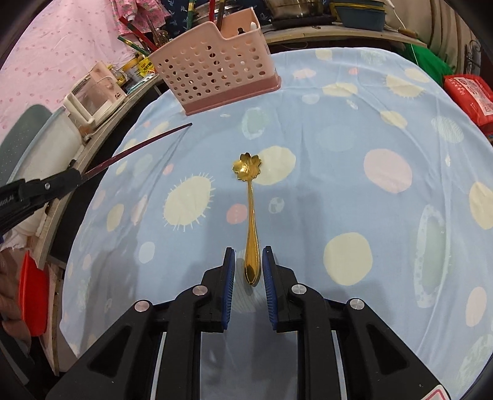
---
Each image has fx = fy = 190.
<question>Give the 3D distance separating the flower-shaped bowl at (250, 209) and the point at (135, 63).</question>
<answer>108.9 centimeters</answer>
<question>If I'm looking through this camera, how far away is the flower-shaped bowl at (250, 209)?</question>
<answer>16.0 centimeters</answer>
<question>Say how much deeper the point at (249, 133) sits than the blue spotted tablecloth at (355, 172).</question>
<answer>7.7 centimeters</answer>
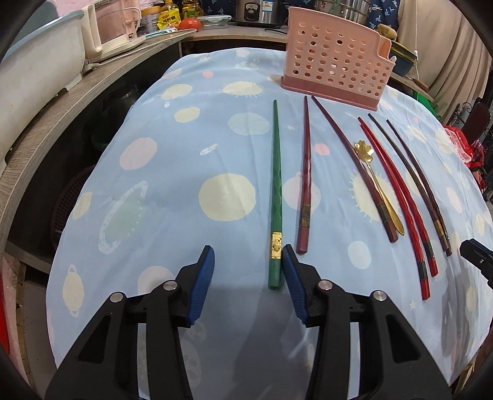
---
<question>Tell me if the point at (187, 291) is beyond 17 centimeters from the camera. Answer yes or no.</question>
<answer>No</answer>
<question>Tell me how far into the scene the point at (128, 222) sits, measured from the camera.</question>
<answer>13.4 centimeters</answer>
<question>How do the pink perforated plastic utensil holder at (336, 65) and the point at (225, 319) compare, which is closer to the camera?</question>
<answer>The point at (225, 319)</answer>
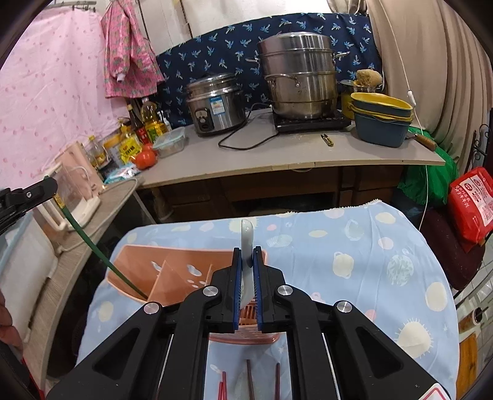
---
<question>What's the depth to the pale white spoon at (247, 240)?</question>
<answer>10.7 centimeters</answer>
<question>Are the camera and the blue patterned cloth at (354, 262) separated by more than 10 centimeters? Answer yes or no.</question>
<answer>Yes</answer>
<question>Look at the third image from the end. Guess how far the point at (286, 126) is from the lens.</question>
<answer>19.9 centimeters</answer>
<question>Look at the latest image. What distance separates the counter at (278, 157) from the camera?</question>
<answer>52.9 centimeters</answer>
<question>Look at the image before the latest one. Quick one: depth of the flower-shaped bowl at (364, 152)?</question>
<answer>18.8 centimeters</answer>
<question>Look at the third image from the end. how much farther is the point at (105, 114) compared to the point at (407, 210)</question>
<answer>38.9 centimeters</answer>
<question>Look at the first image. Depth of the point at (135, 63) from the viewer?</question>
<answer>66.1 centimeters</answer>
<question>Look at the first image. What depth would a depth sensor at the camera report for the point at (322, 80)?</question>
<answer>23.2 centimeters</answer>
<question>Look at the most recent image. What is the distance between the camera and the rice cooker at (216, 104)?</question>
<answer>68.7 centimeters</answer>
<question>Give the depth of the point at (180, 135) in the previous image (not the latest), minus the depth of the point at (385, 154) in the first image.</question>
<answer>6.1 centimeters</answer>
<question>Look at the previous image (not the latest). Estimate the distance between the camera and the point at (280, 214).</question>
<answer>14.4 centimeters</answer>
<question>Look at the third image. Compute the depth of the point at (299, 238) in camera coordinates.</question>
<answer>32.0 centimeters</answer>
